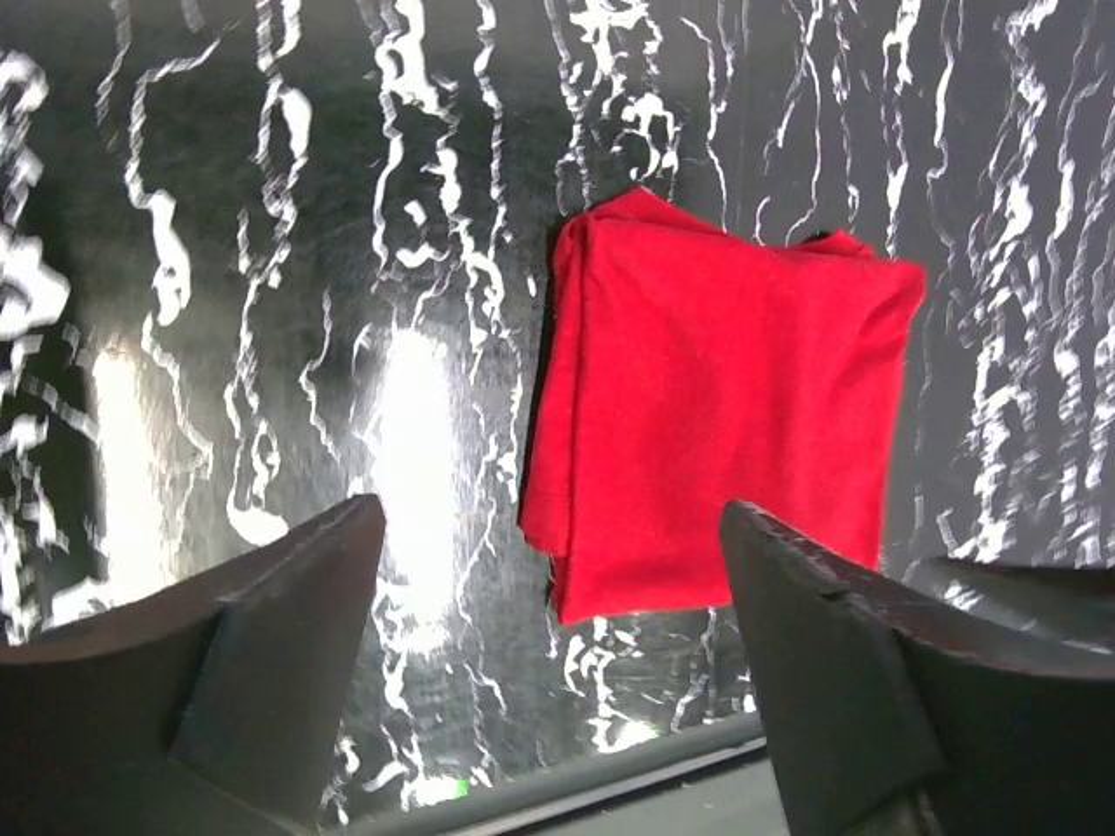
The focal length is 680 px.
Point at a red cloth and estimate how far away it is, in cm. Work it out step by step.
Position in the image: (725, 370)
Edge pixels: (696, 606), (742, 243)
Span in pixels = sqrt((742 - 696)**2 + (606 - 243)**2) = 366 px
Physical span ~ 21.2 cm
Distance = focal length * physical span / span in pixels = 680 * 21.2 / 366 = 39.4 cm
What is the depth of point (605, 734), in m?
0.429
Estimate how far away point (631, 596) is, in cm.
39.2
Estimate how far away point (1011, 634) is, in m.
0.079
